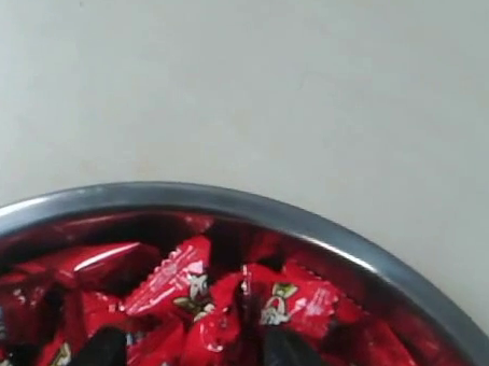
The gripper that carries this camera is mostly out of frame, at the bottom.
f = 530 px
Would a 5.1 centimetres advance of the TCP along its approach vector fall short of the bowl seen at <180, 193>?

Nope.

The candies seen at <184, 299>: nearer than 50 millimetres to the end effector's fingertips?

Yep.

